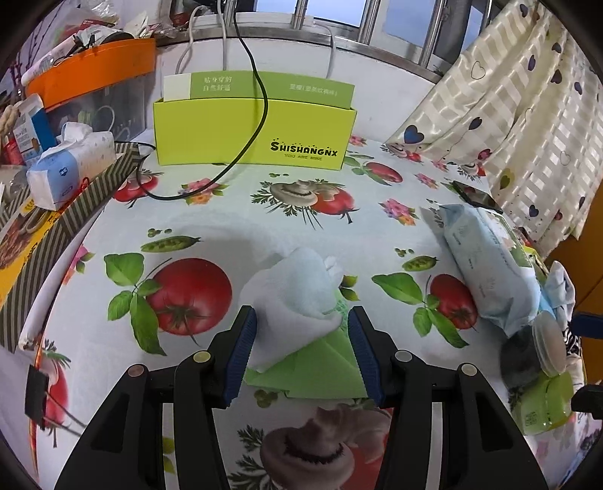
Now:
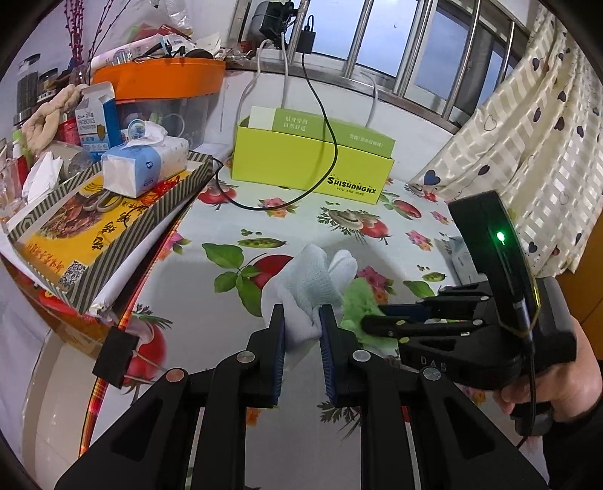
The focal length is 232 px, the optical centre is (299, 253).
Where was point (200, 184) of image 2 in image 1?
[122, 180]
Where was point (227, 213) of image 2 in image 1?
[142, 210]
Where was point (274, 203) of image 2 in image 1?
[199, 186]
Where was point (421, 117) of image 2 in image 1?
[394, 65]
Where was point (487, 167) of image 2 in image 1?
[479, 119]
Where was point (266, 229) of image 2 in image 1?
[179, 224]
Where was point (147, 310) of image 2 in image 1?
[53, 346]
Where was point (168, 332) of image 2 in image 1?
[68, 372]
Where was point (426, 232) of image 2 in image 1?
[408, 200]
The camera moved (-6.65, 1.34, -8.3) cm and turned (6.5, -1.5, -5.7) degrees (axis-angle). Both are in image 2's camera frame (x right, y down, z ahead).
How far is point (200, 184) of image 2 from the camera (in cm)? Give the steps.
Match in image 1: (122, 180)
Lens distortion: too large to triangulate
Estimated depth ≈ 33.1 cm
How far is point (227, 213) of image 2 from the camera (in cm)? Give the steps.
Match in image 1: (142, 210)
Lens distortion: too large to triangulate
Estimated depth ≈ 29.6 cm
